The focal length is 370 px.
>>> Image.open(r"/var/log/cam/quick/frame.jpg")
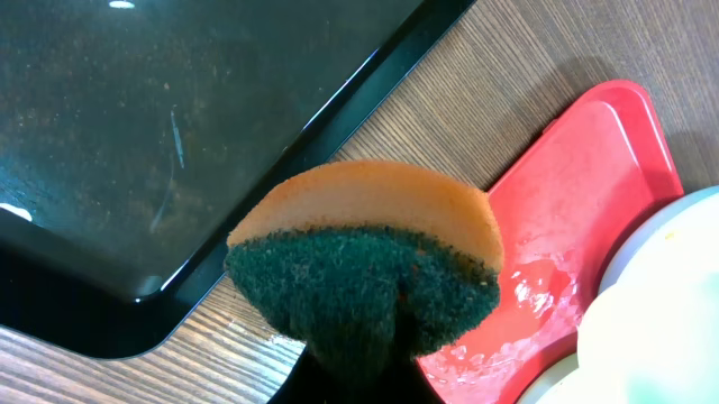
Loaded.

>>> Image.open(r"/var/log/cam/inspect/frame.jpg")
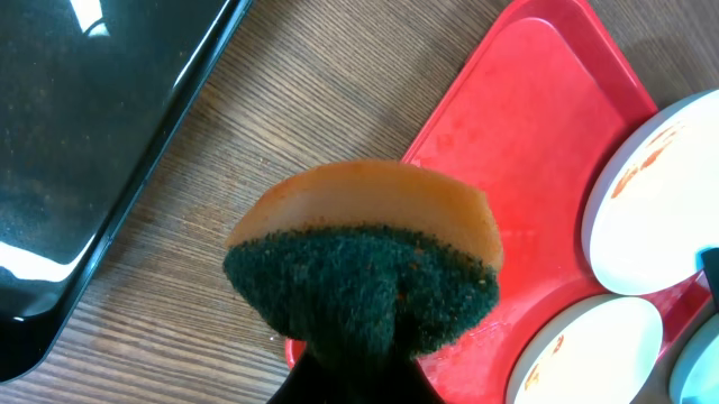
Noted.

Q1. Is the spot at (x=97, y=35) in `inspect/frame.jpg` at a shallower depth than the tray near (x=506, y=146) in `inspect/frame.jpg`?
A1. Yep.

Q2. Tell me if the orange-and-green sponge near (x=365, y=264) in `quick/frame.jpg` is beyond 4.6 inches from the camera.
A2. Nope.

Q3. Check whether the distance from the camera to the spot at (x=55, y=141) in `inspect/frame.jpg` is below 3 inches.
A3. Nope.

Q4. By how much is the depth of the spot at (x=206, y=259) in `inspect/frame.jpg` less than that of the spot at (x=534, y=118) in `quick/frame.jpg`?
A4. 1.6 inches.

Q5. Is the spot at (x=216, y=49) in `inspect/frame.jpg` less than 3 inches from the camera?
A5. Nope.

